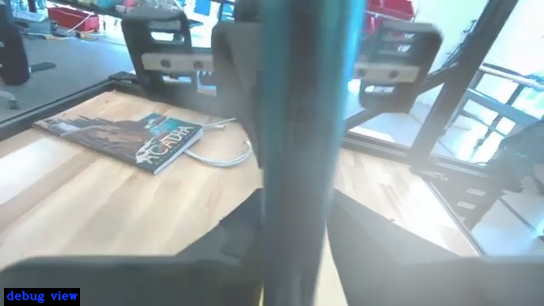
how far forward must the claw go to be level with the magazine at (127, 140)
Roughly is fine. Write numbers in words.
Thirteen inches
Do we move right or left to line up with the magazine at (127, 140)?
Left
